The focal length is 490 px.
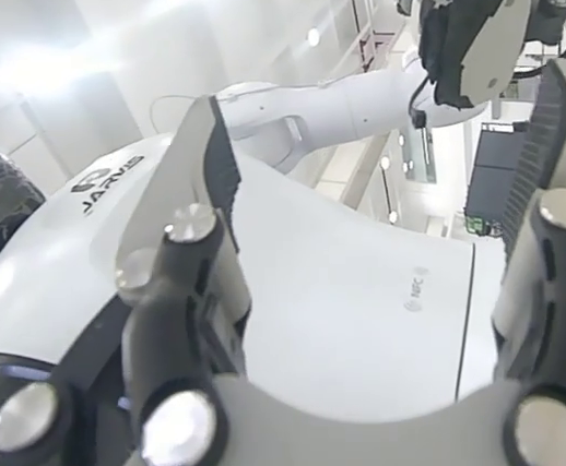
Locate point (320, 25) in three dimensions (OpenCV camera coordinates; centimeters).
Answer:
(53.7, -305.9, 676.2)

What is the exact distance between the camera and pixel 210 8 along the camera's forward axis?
5304 mm

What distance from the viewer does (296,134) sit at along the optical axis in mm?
613

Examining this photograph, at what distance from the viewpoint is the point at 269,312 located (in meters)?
0.403

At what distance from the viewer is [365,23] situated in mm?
7099

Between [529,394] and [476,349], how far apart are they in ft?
1.020

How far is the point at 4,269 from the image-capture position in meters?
0.454

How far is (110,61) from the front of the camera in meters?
4.689

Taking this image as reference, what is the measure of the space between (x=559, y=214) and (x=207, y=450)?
2.37 inches

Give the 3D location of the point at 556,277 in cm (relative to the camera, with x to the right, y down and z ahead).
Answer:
(4.2, 0.7, 7.4)

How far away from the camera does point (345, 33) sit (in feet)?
23.633

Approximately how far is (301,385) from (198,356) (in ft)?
1.018

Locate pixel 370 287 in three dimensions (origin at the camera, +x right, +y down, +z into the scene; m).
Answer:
(0.071, 0.038, 0.400)

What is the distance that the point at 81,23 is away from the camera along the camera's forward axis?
4.419 metres

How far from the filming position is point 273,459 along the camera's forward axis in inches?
2.59
